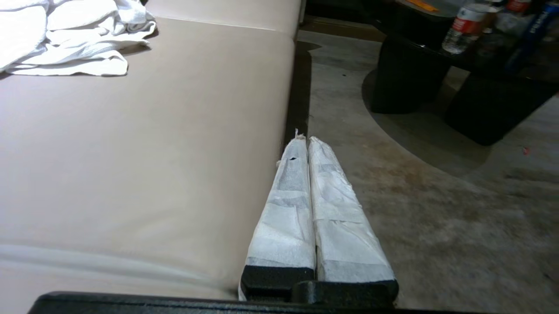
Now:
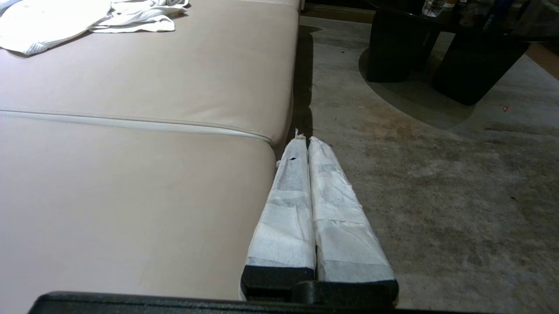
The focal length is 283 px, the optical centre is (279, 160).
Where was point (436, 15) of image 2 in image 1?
[459, 51]
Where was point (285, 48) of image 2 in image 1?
[274, 102]
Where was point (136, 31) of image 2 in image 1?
[73, 74]
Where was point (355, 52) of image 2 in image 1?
[358, 76]
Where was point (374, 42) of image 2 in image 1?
[382, 71]
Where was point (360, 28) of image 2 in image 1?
[363, 46]
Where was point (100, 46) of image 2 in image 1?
[13, 99]
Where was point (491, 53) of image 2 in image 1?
[515, 92]
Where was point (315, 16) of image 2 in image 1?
[314, 31]
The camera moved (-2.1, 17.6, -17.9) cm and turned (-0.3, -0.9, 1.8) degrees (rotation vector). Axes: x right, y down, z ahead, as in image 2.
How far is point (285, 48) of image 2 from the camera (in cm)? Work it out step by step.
Match in image 1: (274, 102)
Lens distortion: small
Corrected for the turn = (274, 102) rotated by (0.3, 0.9, -1.8) degrees = (277, 101)
Parallax in y = 101 - 48 = 53 px
Pixels from centre = 101 - 160 = -59 px
Depth = (focal length * move down - pixels from centre * move ahead) / parallax = (283 * 17.6 - (-59) * (-17.9)) / 53 = (4980.8 - 1056.1) / 53 = 3924.7 / 53 = 74.1 cm
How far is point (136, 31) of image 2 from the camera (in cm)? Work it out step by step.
Match in image 1: (73, 74)
Lens distortion: small
Corrected for the turn = (73, 74) rotated by (0.3, 0.9, -1.8) degrees = (77, 80)
Parallax in x = 77 - 136 = -59 px
Pixels from centre = 77 - 279 = -202 px
Depth = (focal length * move right - pixels from centre * move ahead) / parallax = (283 * (-2.1) - (-202) * (-17.9)) / (-59) = (-594.3 - 3615.8) / (-59) = -4210.1 / (-59) = 71.4 cm
